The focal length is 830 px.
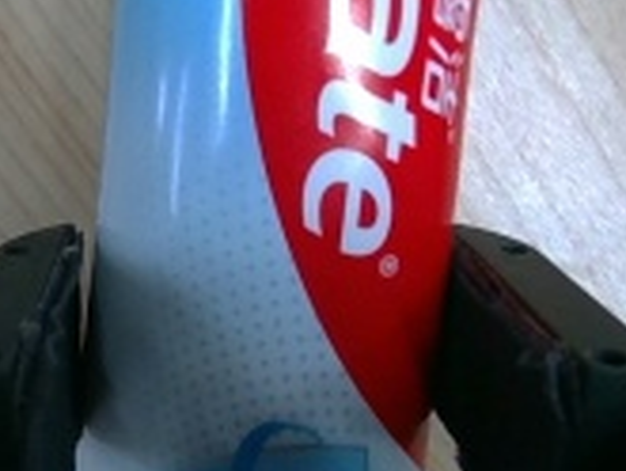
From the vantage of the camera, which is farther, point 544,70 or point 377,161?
point 544,70

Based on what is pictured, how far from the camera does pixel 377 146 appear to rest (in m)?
0.08

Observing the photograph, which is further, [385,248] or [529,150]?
[529,150]

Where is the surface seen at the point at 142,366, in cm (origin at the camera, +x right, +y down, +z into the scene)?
(-1.7, 1.3, 8.0)

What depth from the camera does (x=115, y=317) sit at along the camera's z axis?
3.21 inches

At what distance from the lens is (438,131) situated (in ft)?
0.27

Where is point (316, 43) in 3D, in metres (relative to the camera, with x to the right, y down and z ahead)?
(0.000, -0.017, 0.075)

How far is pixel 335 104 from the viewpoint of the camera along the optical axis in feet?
0.25

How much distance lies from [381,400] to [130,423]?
2.5cm

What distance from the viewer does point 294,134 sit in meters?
0.08

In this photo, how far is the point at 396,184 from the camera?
0.08m

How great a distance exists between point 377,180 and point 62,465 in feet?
0.13

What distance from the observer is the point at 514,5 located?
0.378 feet

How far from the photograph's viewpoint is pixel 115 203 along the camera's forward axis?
81 millimetres

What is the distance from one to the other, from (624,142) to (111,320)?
76 mm

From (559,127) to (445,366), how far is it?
0.148 ft
